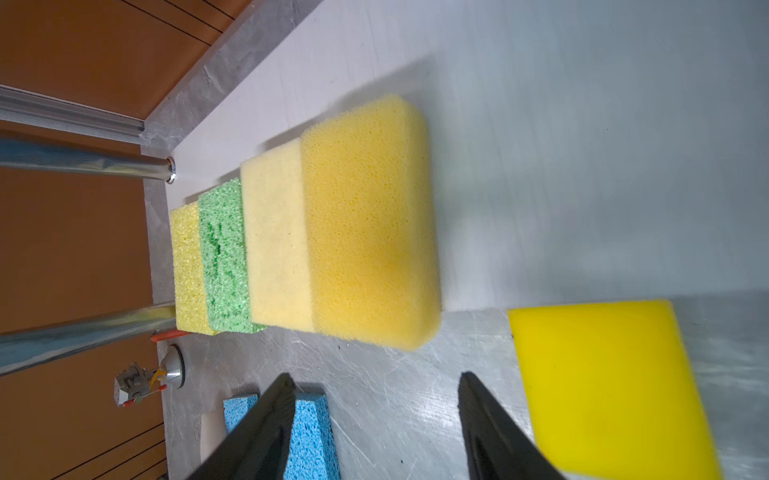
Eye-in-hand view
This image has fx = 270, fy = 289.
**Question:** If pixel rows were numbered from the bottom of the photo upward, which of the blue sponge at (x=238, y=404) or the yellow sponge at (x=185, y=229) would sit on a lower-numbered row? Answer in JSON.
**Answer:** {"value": "the blue sponge"}

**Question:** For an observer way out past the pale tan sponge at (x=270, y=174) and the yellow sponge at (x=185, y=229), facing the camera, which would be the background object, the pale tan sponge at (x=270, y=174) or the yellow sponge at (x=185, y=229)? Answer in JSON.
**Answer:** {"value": "the pale tan sponge"}

